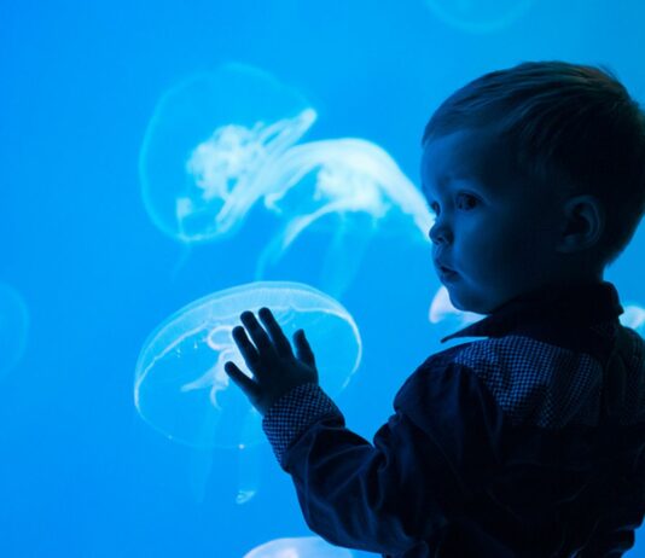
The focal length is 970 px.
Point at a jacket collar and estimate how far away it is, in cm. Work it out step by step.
Position in the image: (550, 311)
Opposite edges: (441, 339), (617, 296)
Size in pixels = √((617 − 441)² + (339 − 296)²) = 181 px
Physical size ≈ 14.0 cm
Depth = focal length × physical size / size in pixels = 970 × 14.0 / 181 = 75.0 cm
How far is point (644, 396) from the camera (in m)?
0.770
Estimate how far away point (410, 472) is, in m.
0.678
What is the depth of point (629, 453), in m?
0.744
